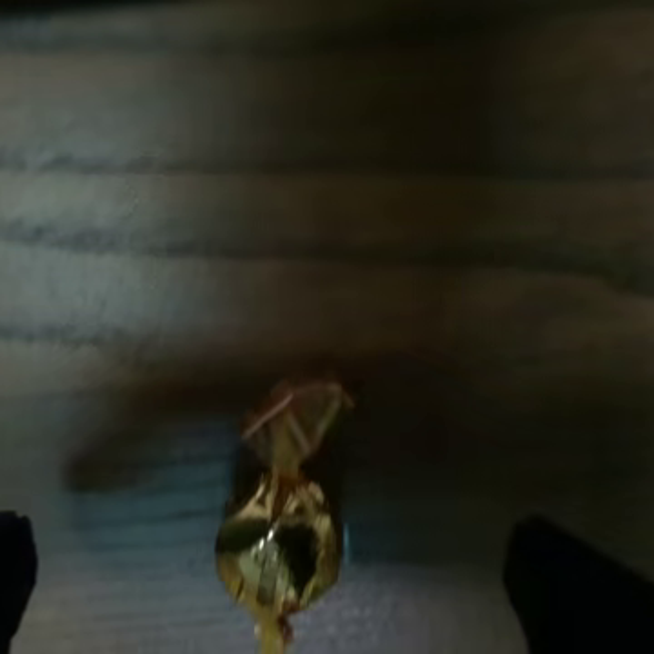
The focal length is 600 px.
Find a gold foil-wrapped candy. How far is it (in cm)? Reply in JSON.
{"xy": [277, 545], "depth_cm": 9.9}
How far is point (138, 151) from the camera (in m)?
0.098
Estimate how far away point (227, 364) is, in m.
0.106
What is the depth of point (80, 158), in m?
0.099
